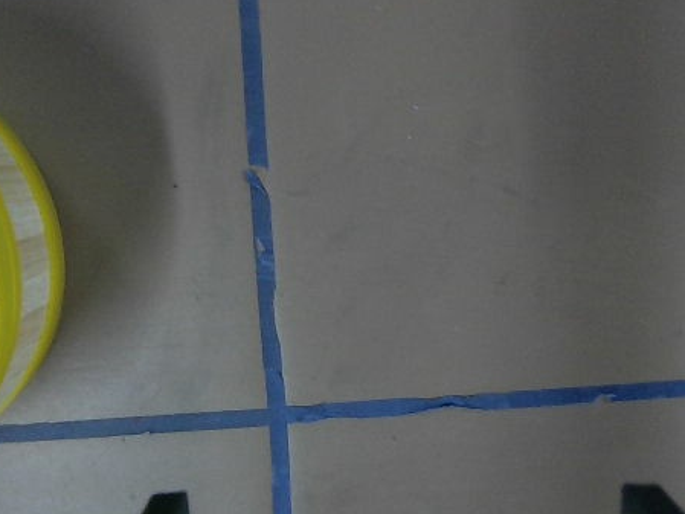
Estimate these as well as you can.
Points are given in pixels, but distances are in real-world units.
- So how far is the point at (305, 479) from the point at (104, 177)?
- approx 19 centimetres
- How far does the point at (305, 479) lie from the point of view of this shot?
- Around 39 centimetres.
- From this vantage point, how far off is the point at (476, 162)?
- I'd say 36 centimetres.
- How far does the camera sit from the point at (45, 504)?
- It's 39 centimetres away.
- What's the 3D distance the point at (3, 510) to the point at (476, 162)?
- approx 32 centimetres
- Distance from camera to the point at (46, 203): does it exceed 17 centimetres?
- yes
- Can you estimate how far the point at (45, 504) is from the point at (46, 203)?
- Just about 17 centimetres.
- From where this photo was taken, how far away is the point at (3, 510)?
- That's 39 centimetres.
